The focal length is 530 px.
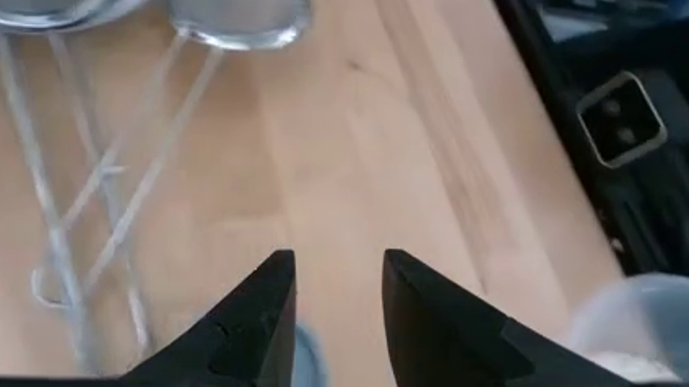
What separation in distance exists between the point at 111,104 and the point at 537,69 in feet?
0.896

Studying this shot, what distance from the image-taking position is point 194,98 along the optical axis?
0.922 ft

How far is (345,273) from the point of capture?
10.53 inches

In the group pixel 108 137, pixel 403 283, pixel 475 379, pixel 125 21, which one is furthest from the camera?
pixel 125 21

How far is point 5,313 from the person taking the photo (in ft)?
0.697

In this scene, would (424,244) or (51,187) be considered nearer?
(51,187)

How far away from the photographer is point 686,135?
0.299 metres

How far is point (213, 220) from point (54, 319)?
3.30 inches

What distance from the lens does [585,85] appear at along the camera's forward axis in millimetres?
369

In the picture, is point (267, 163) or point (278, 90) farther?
point (278, 90)

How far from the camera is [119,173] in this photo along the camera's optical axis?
251mm

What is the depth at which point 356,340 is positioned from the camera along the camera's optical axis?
0.839 ft

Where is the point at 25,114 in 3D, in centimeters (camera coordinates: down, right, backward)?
(-4.0, -16.2, -24.8)

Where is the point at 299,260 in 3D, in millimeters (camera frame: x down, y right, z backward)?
(34, -23, -263)

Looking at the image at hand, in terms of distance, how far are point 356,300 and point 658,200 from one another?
7.31 inches

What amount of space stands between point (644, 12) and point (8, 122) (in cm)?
105.2

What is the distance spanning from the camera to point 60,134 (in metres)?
0.250

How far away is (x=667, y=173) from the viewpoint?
0.307m

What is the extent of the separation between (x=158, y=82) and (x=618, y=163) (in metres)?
0.266

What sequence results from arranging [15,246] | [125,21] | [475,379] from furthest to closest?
1. [125,21]
2. [15,246]
3. [475,379]

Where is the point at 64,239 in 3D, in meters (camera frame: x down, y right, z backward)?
(0.022, -0.130, -0.231)

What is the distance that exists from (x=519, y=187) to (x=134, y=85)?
228mm
